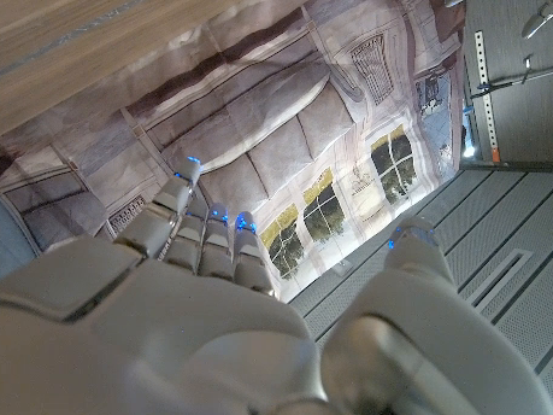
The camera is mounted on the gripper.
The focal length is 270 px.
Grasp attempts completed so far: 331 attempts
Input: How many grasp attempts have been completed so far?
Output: 331 attempts
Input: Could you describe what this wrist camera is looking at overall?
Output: A grey robotic hand with small blue lights near its fingertips reaches out from the bottom of the view. Beyond it is a wrinkled printed sheet picturing a room with a sofa and windows, seen at a tilt. A dark grooved surface is on the right, and a wood-toned surface is at the top left.
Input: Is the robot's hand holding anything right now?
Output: No, the hand doesn't appear to be holding anything.
Input: For my depth test, please say which of the printed sofa backdrop located at (x=254, y=121) and the spot at pixel (x=475, y=83) is the farther object.
Output: spot at pixel (x=475, y=83)
Input: Say which is nearer to the lens: the spot at pixel (x=309, y=304) or the spot at pixel (x=52, y=217).
Output: spot at pixel (x=52, y=217)
